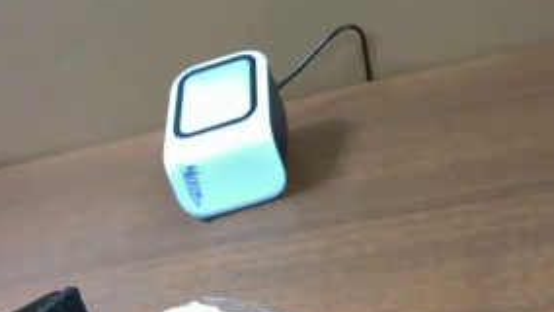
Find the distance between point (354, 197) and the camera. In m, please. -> 0.471 m
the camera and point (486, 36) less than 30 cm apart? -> no
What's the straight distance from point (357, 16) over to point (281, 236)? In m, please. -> 0.248 m
